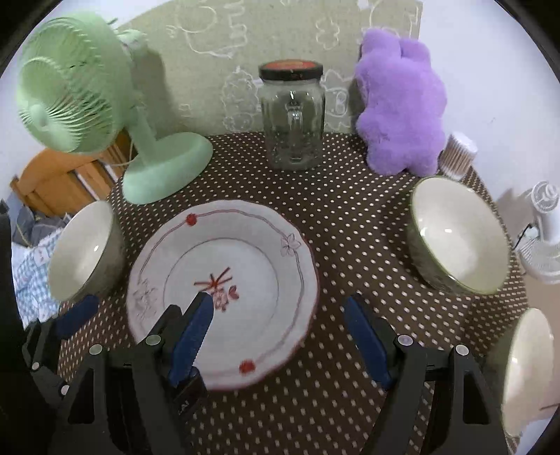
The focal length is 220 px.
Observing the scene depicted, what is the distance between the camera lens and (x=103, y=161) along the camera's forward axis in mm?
381

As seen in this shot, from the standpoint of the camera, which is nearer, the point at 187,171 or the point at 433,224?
the point at 433,224

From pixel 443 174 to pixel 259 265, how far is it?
32.3 cm

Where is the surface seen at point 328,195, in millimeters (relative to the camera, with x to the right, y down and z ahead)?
(59, -51, 246)

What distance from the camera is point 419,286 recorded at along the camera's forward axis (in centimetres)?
17.8

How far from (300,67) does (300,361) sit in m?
0.271

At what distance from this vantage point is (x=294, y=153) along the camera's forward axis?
0.796 feet

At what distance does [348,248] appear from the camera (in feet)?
0.678

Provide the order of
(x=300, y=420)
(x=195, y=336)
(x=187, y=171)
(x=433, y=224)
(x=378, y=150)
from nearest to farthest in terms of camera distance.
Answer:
(x=195, y=336) → (x=300, y=420) → (x=433, y=224) → (x=378, y=150) → (x=187, y=171)

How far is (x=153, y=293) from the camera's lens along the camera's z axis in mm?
175

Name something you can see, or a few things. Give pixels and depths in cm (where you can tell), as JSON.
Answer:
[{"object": "small white fan", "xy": [542, 238]}, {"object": "table", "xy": [350, 238], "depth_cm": 21.4}, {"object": "red-patterned plate", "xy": [224, 280], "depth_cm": 19.2}, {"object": "purple plush toy", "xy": [399, 105], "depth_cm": 19.1}, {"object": "glass jar", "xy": [292, 115]}, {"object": "mint-green desk fan", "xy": [80, 97]}]

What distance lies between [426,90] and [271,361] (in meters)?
0.325

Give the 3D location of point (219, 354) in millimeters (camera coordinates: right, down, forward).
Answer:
(-46, 92, 150)

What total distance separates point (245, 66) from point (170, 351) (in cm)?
35.2

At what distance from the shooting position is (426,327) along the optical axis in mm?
154

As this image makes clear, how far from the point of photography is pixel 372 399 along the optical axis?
0.421ft

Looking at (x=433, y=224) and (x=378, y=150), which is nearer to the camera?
(x=433, y=224)

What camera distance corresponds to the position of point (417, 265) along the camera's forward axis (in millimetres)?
156
